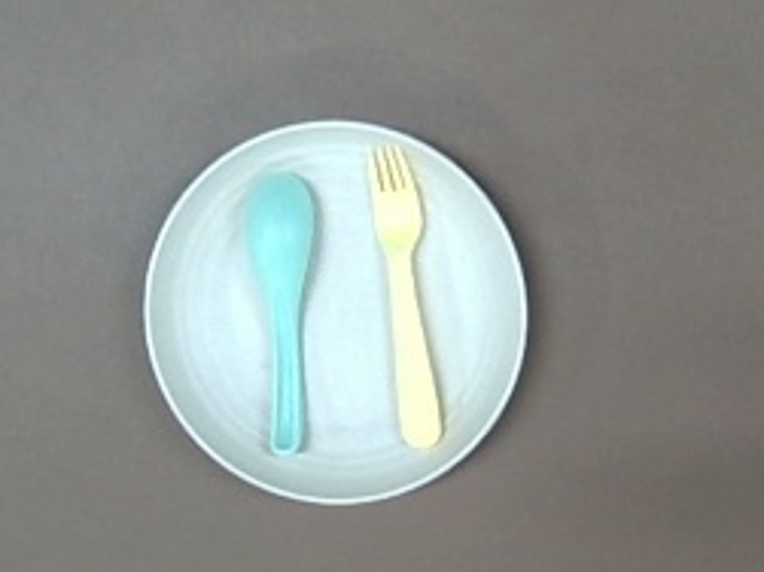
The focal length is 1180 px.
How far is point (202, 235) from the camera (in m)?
0.623
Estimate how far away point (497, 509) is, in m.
0.636
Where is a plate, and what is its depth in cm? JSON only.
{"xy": [479, 314], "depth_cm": 62.4}
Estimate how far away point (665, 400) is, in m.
0.629
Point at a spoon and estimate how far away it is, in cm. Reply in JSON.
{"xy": [281, 299], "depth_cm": 61.9}
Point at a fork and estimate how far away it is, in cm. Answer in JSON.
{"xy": [406, 314], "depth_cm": 62.2}
